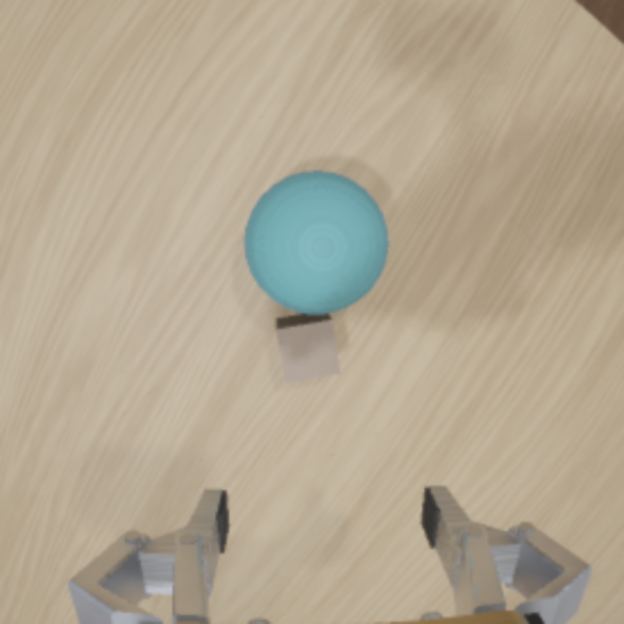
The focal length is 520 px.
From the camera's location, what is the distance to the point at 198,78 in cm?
24.9

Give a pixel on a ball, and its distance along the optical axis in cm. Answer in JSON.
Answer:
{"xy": [316, 241], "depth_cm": 20.4}

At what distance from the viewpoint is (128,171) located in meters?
0.256

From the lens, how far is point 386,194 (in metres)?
0.268

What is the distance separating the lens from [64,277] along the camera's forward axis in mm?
264

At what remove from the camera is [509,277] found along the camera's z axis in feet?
0.923

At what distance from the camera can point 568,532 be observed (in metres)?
0.322

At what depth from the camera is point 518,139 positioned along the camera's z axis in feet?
0.872

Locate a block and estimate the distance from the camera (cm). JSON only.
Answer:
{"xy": [307, 346], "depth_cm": 25.2}

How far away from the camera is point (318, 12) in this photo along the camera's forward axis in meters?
0.246

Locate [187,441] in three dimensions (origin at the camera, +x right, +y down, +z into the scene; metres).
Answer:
(-0.073, 0.075, 0.287)
